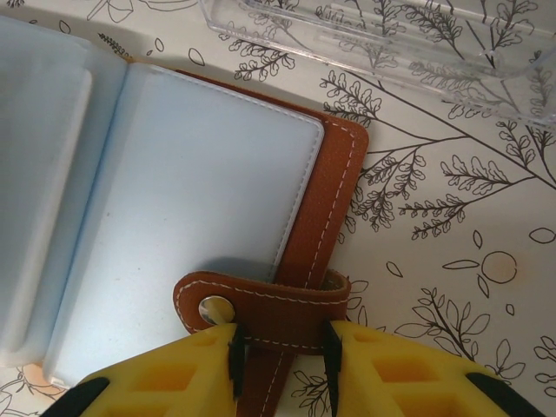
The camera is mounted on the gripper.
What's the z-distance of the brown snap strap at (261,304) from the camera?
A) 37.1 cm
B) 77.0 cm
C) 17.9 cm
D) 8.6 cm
D
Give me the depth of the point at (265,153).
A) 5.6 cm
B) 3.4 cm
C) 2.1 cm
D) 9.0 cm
D
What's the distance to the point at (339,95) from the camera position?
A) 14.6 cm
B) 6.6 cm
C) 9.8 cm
C
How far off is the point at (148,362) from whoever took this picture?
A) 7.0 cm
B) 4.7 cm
A
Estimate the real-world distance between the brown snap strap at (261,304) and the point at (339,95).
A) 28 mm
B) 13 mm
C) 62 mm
C
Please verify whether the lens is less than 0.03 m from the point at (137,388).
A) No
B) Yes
A
